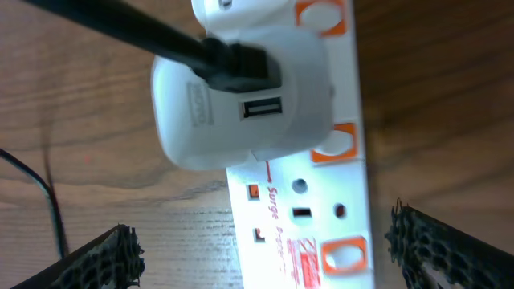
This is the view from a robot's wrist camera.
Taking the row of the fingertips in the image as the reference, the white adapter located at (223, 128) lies above it.
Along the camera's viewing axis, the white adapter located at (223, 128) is 95 mm out.
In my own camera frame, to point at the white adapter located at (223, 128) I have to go up.
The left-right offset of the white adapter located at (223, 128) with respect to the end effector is 11 mm left.
